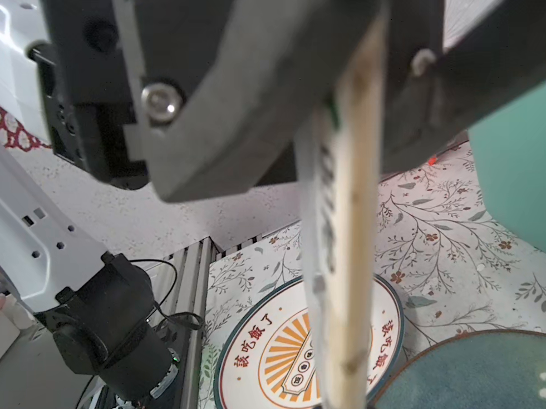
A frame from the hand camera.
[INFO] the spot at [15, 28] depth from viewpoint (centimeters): 23
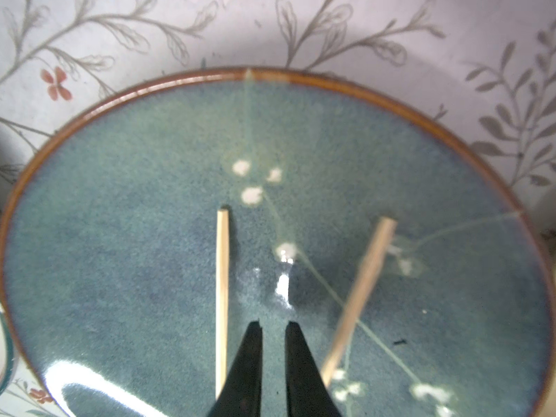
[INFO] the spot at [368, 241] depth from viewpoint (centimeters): 9
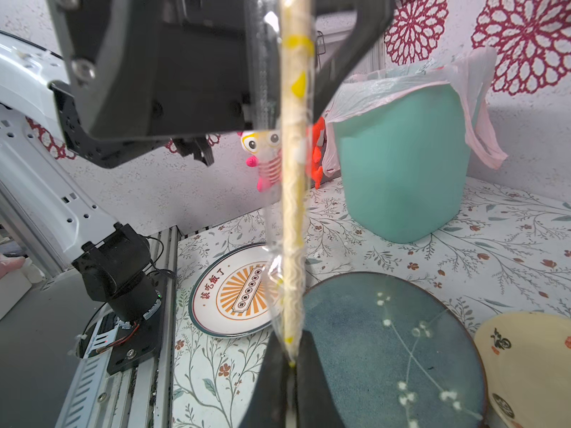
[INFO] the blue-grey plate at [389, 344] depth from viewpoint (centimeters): 28
